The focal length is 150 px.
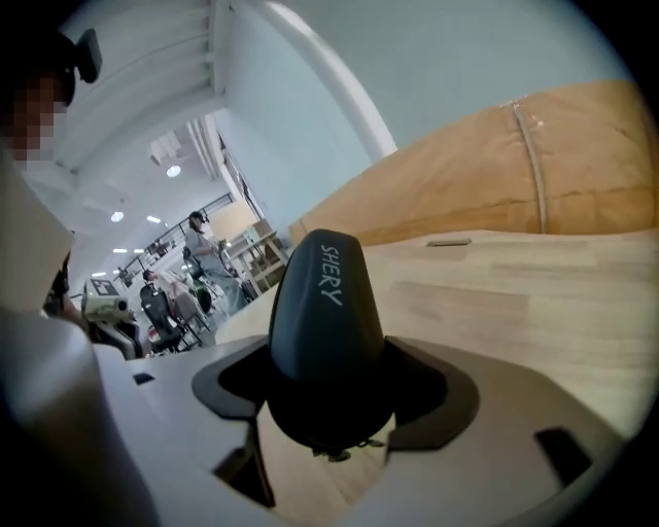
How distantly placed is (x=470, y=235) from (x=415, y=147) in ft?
0.868

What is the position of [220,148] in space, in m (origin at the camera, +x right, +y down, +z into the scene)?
(-3.508, -3.584, 3.747)

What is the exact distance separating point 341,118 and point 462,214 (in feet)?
1.714

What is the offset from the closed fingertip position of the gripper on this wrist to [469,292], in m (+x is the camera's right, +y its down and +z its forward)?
(0.228, 0.000, 0.087)

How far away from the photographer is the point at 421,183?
0.365 m

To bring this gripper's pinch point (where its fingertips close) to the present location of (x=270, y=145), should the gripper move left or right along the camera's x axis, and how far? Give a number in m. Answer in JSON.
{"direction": "left", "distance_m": 0.451}

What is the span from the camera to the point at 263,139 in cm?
101.9

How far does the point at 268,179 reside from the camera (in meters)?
1.422

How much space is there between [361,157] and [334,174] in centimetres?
20.6

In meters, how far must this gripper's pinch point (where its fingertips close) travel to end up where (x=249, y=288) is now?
2.536

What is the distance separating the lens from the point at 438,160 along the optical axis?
11.65 inches

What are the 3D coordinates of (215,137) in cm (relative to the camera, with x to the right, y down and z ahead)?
(-329.7, -354.5, 316.8)

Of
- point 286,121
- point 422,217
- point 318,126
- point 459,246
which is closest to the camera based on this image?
point 459,246

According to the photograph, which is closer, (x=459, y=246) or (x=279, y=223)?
(x=459, y=246)

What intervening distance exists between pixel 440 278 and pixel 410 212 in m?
0.264

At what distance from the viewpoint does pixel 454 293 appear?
0.211 meters

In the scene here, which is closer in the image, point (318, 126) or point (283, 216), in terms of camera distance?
point (318, 126)

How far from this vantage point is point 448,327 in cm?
17.1

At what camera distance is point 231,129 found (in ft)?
4.778

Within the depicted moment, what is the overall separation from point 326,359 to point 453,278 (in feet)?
0.914

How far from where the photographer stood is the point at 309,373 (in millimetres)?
76

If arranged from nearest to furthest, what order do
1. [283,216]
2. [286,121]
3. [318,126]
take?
[318,126]
[286,121]
[283,216]

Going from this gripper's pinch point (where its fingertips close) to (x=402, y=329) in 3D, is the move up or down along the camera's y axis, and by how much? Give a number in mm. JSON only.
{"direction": "down", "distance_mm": 56}

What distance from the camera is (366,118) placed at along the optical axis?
46.3 cm

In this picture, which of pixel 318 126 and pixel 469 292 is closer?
pixel 469 292

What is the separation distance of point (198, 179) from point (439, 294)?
7.079 meters

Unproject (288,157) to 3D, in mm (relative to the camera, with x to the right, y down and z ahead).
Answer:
(-272, -680, 910)
